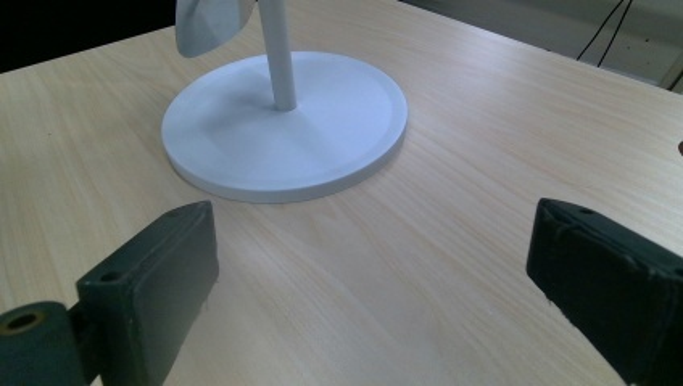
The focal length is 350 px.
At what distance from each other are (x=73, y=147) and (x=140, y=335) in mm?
303

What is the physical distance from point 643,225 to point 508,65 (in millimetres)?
216

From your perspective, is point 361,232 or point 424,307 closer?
point 424,307

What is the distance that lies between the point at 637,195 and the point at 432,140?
145 millimetres

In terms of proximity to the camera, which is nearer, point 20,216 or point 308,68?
point 20,216

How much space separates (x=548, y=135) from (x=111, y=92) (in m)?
0.409

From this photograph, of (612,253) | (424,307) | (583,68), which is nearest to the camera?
(612,253)

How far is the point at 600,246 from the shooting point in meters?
0.069

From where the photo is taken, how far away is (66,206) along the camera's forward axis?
0.796ft

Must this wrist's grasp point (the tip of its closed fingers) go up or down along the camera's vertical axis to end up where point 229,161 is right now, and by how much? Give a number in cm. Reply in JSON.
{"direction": "up", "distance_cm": 2.9}

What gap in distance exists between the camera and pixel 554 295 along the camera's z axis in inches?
3.26

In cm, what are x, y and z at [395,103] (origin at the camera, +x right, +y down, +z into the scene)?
(4.7, -7.7, 30.3)

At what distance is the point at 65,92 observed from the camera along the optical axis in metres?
0.351

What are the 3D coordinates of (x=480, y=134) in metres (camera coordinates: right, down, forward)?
(0.116, -0.048, 0.290)

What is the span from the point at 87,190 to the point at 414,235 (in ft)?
0.770

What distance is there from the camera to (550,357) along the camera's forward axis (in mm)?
168

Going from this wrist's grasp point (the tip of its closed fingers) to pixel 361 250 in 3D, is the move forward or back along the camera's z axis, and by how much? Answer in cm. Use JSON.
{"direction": "forward", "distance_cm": 10.0}

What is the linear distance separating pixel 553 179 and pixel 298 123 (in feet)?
0.647

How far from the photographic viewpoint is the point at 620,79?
346mm

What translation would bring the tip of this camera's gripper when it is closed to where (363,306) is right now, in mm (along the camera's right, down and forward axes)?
(3, 55, 76)

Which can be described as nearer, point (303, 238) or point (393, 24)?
point (303, 238)

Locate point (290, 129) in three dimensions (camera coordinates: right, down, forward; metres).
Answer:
(-0.040, -0.051, 0.282)

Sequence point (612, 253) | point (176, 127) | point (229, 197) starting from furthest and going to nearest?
point (176, 127)
point (229, 197)
point (612, 253)

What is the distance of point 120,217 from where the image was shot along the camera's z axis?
23.4 cm

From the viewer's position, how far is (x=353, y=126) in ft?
0.925

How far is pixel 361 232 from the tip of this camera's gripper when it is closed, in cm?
11.2

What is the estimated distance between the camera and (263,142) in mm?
271
